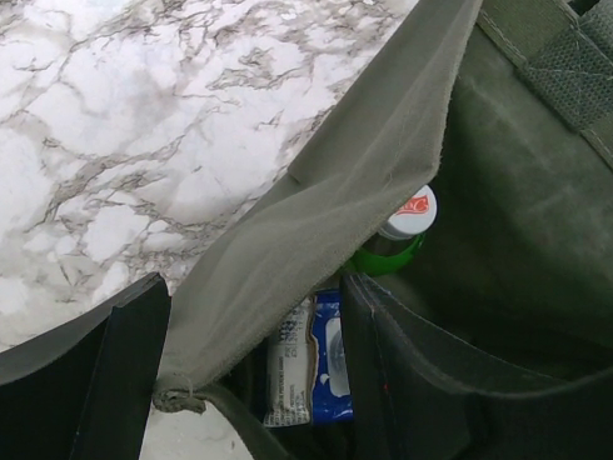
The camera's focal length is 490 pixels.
The depth at pixel x=491, y=199 is 26.6 centimetres.
In the comparison between pixel x=192, y=228 and pixel x=434, y=128, the closer to the camera is pixel x=434, y=128.
Measured from the camera, the closer of pixel x=504, y=350 and pixel x=131, y=403 is pixel x=131, y=403.
